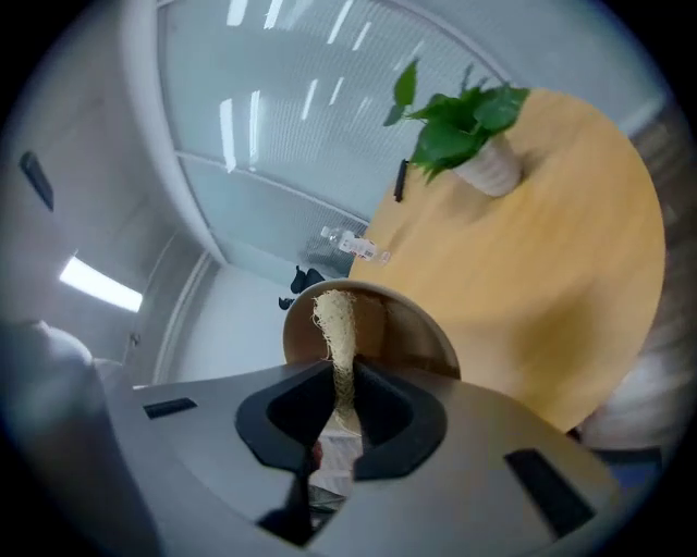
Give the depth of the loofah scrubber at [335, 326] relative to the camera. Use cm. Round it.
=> That's 10 centimeters.
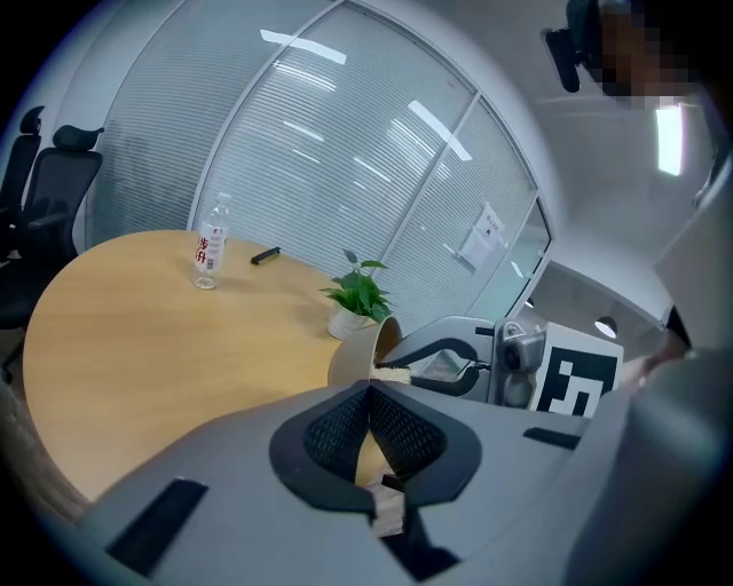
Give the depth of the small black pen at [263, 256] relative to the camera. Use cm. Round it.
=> That's 61 centimeters.
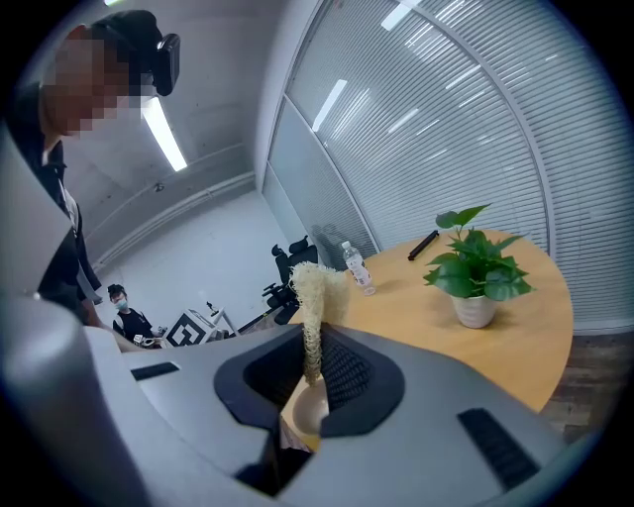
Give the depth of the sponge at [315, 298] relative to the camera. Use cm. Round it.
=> That's 9 centimeters.
